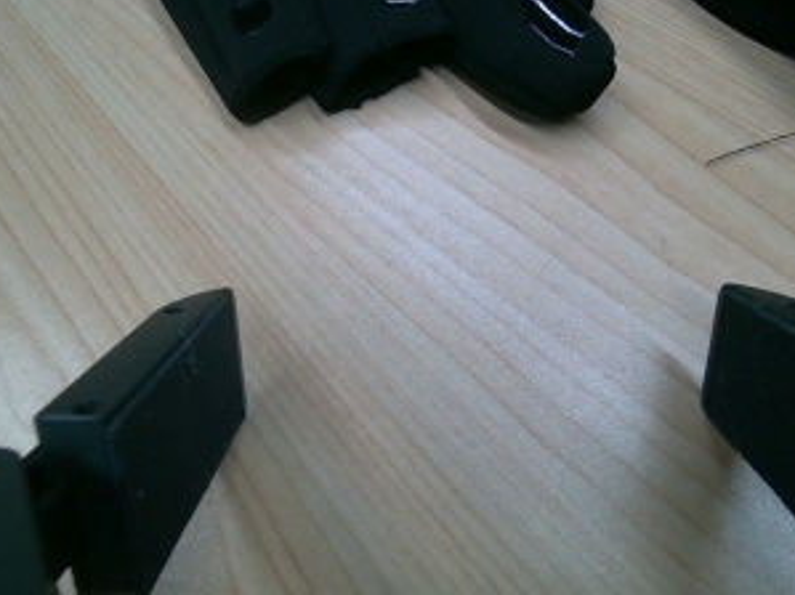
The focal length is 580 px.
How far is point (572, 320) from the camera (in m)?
0.11
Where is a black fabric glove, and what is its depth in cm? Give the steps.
Position in the image: (533, 49)
Opposite edges: (455, 38), (607, 38)
Apparent size = 607 − 455 = 152 px
True size ≈ 3.3 cm
Depth = focal length × true size / apparent size = 580 × 3.3 / 152 = 12.6 cm
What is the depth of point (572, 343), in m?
0.11
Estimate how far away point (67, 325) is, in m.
0.11
